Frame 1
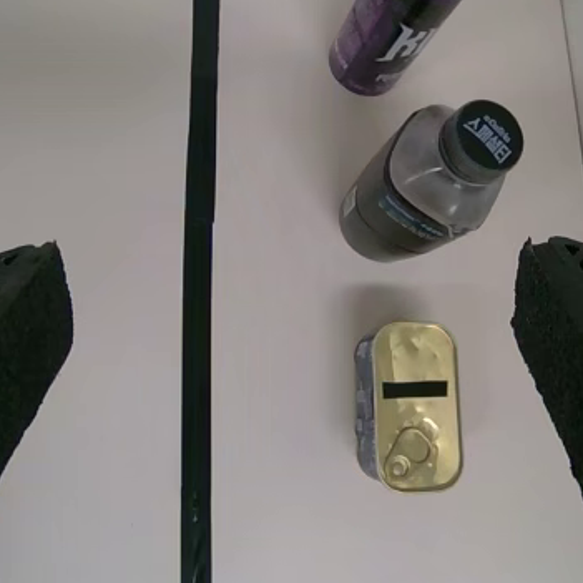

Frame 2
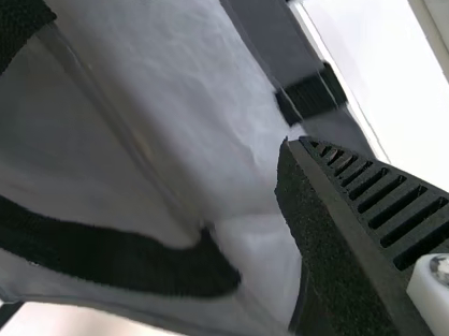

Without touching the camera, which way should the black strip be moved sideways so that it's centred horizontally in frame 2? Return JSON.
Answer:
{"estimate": "left"}
